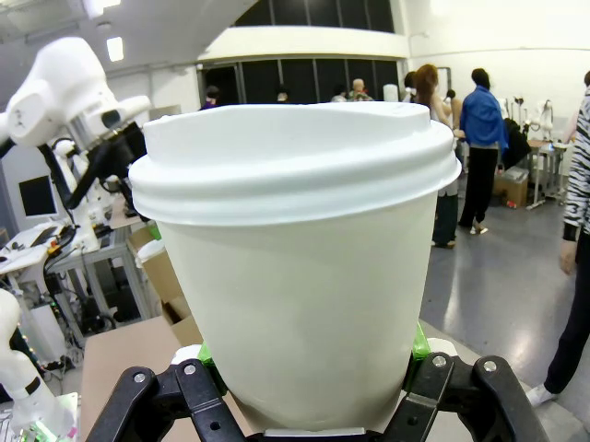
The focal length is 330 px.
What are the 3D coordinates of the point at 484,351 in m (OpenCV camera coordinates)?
(1.122, 0.729, 1.680)

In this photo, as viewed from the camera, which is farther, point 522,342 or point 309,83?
point 309,83

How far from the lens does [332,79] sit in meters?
6.313

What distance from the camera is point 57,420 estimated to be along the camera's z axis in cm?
60.6

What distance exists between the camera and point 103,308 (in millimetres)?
2069

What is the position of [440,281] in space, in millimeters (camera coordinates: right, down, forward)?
(1156, 421, 2490)

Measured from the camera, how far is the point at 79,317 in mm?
2038

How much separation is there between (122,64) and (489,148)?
5.514 m

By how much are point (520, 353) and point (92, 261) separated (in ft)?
8.836

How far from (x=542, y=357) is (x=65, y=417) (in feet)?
7.366

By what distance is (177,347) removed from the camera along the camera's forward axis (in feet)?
2.542

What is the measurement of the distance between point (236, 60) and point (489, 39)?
15.812 ft

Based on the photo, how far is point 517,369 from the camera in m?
1.470

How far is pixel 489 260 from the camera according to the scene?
2.638m

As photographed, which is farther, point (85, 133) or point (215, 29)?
point (215, 29)

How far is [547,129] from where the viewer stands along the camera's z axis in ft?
11.439

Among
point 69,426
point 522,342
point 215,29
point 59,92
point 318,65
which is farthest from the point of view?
point 318,65

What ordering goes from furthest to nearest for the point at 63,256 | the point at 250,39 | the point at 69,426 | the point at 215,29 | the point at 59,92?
the point at 250,39
the point at 215,29
the point at 63,256
the point at 69,426
the point at 59,92

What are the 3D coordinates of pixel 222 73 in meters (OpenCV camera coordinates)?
(-1.352, -2.895, 5.699)

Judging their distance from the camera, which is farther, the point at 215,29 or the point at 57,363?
the point at 215,29

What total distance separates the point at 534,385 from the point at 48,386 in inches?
119.51

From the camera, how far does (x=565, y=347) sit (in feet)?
3.524

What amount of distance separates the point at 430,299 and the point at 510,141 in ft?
8.549
